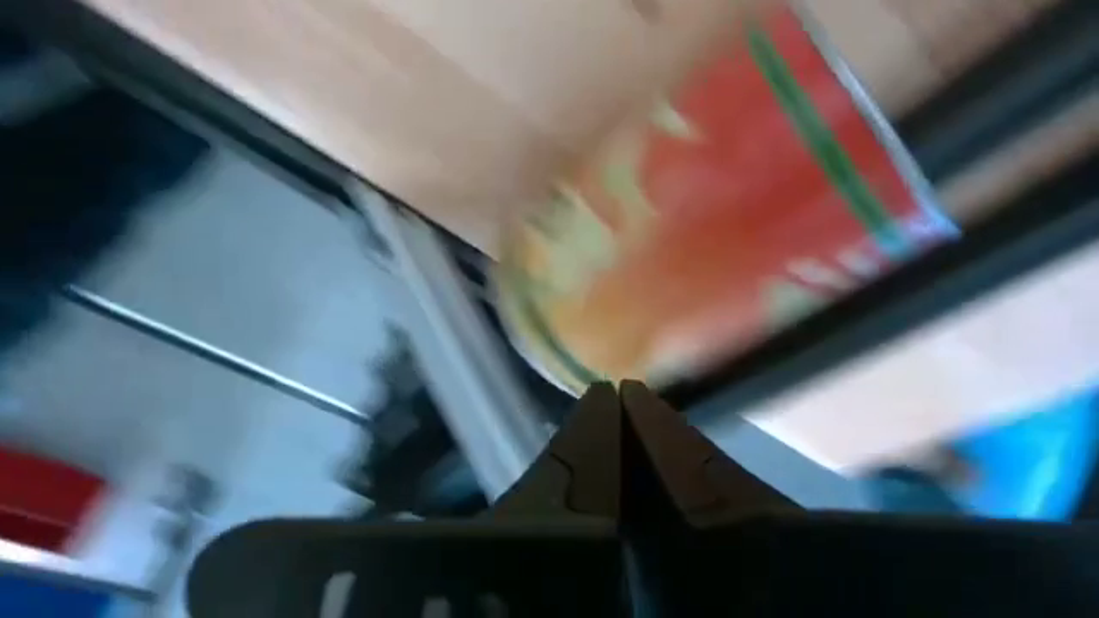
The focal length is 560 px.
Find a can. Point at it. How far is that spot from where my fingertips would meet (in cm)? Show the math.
Where the fingertips would meet: pixel (611, 408), depth ~ 10.9 cm
Can: pixel (746, 203), depth ~ 12.6 cm
Forward = object depth - fingertip depth = 12.6 - 10.9 = 1.7 cm
Right of the fingertips ~ 3.2 cm
Down from the fingertips ~ -4.3 cm
Total distance = sqrt(forward**2 + right**2 + down**2) = sqrt(1.7**2 + 3.2**2 + (-4.3)**2) = 5.6 cm
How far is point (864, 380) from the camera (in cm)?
24.0
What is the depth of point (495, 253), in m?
0.217
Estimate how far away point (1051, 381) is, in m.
0.234
